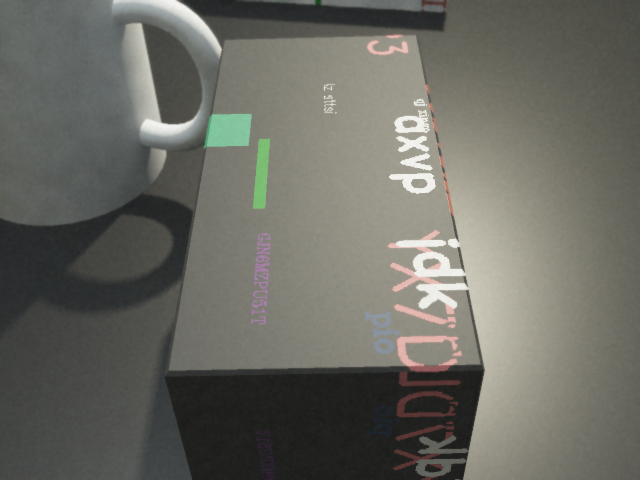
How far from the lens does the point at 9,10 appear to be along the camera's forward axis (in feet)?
0.756

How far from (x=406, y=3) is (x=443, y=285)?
0.275 meters

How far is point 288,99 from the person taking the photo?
0.214 metres

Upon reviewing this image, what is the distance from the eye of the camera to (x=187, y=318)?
156 millimetres

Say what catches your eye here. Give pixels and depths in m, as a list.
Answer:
- box (324, 274): 0.164 m

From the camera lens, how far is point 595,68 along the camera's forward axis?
1.177ft

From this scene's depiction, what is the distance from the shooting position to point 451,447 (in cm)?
16.4

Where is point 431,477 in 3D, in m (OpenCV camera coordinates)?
(0.025, 0.053, 0.173)

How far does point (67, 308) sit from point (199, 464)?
109mm

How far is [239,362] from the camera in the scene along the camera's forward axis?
0.485 ft

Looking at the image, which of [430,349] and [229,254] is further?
[229,254]

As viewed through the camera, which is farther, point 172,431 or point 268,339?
point 172,431

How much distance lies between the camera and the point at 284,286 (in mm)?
162

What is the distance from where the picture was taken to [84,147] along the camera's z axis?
0.886 feet

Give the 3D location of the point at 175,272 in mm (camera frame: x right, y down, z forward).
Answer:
(-50, 11, 268)

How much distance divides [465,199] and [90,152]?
0.456 feet

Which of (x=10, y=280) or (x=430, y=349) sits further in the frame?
(x=10, y=280)

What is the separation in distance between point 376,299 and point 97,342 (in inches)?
4.80
